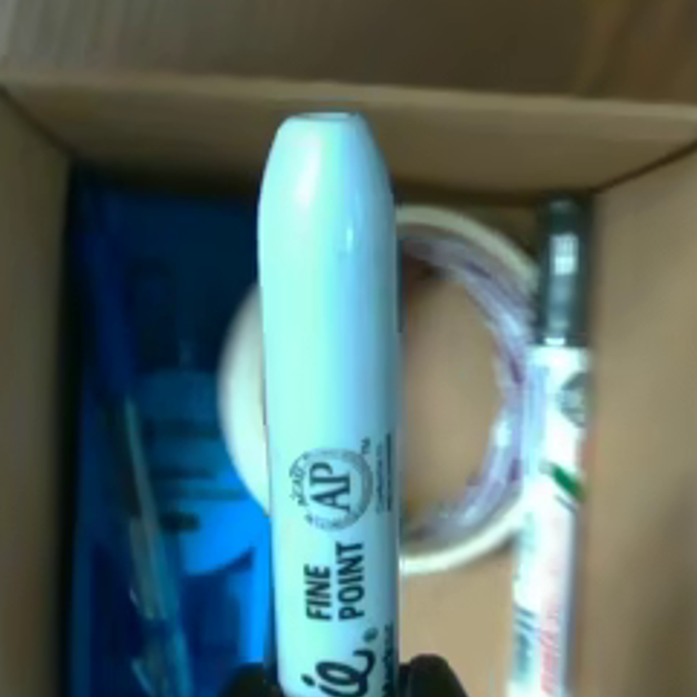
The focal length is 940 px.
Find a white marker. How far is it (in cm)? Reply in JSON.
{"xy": [328, 203], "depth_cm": 7.6}
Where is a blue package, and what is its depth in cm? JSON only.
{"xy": [177, 258], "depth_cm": 24.3}
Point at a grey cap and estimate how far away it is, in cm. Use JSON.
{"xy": [565, 284], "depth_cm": 23.4}
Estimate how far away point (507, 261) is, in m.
0.240
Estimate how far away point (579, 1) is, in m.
0.269
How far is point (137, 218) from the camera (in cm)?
24.2
